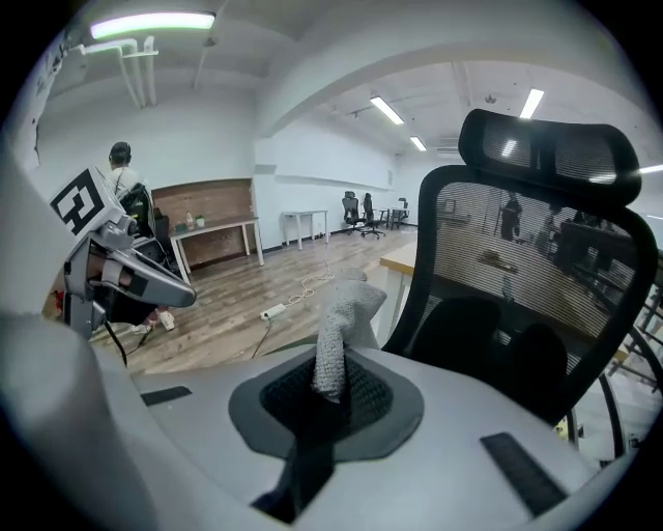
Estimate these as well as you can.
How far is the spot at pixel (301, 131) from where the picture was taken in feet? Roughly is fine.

8

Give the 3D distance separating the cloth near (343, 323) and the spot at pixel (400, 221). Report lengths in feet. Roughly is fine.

19

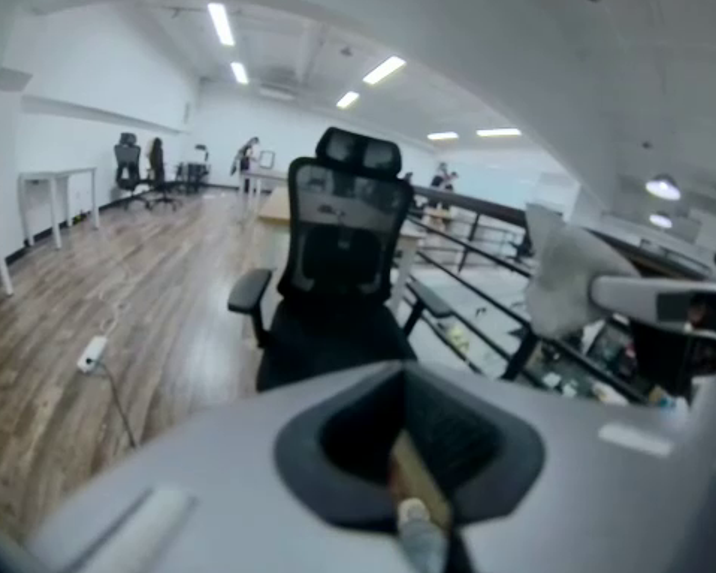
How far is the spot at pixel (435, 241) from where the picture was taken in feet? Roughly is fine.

9

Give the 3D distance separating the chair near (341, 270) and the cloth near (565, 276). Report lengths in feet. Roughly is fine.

3

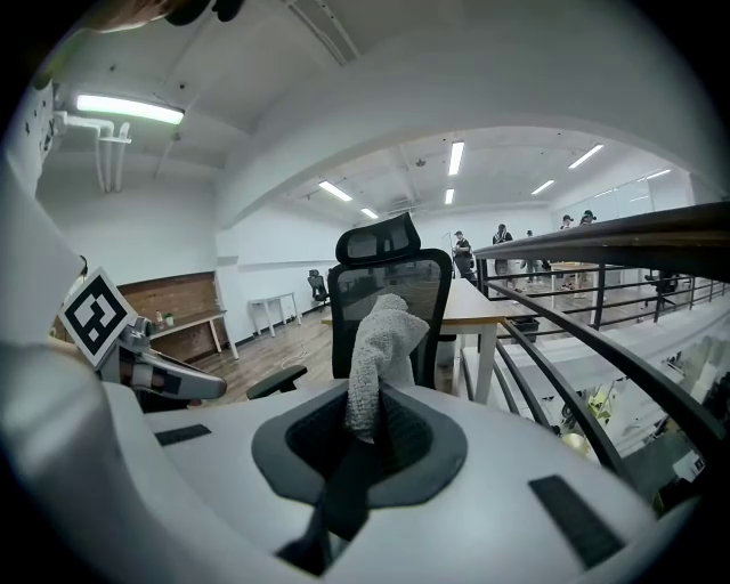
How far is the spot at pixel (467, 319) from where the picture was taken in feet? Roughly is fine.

2

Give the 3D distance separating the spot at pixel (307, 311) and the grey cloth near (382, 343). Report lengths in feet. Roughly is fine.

15

